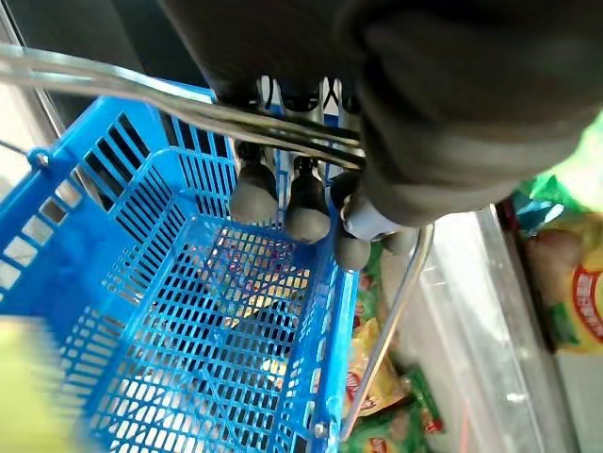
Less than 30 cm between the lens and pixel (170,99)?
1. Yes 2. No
1
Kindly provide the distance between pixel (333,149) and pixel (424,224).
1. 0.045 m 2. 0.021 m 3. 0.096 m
1
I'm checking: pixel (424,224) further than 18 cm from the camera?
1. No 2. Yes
1
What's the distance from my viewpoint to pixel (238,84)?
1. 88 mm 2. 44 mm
1
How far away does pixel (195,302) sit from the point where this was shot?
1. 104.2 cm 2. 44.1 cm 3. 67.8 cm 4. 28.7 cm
2
